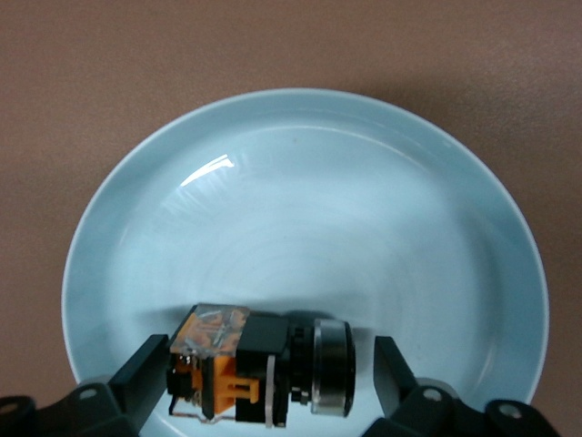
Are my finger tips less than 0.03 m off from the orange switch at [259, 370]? No
